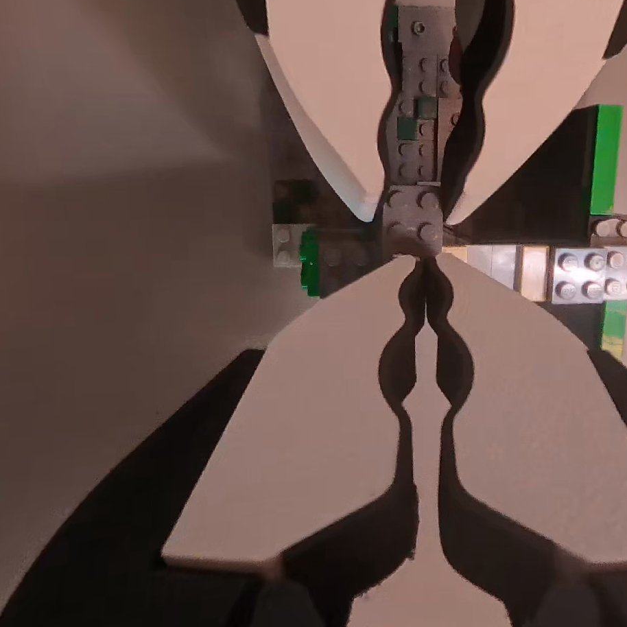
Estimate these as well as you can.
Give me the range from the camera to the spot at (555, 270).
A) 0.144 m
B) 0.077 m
A

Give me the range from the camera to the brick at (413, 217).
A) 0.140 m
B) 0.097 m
A

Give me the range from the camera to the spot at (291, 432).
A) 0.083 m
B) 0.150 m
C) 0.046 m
A

